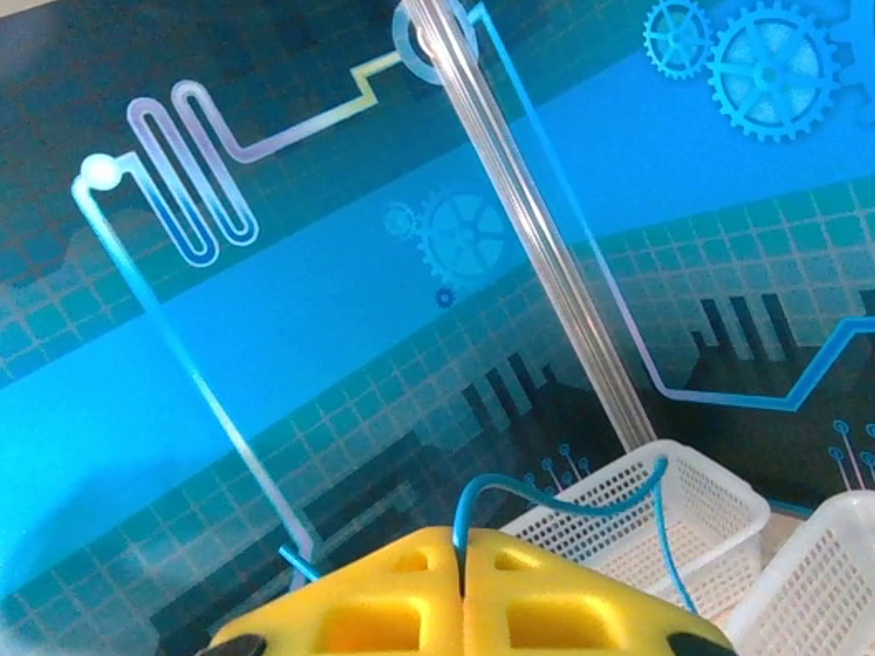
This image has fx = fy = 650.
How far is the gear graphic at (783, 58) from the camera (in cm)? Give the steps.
Actual size ≈ 11.5 cm
Edges: (734, 125), (812, 21)
Apparent size = √((812 − 734)² + (125 − 21)²) = 130 px
Depth = focal length × actual size / apparent size = 650 × 11.5 / 130 = 57.5 cm
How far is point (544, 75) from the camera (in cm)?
80.8
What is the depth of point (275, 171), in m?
0.802
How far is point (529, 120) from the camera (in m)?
0.872
